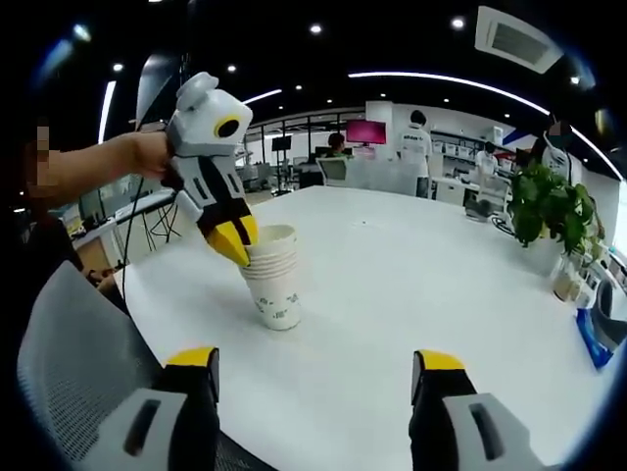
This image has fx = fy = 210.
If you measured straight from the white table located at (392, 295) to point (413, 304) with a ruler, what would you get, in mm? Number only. 34
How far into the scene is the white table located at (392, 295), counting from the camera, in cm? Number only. 27.2
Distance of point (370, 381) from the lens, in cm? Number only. 16.6
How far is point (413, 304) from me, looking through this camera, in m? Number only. 0.253
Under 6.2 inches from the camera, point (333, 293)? no
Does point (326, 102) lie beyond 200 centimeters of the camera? yes
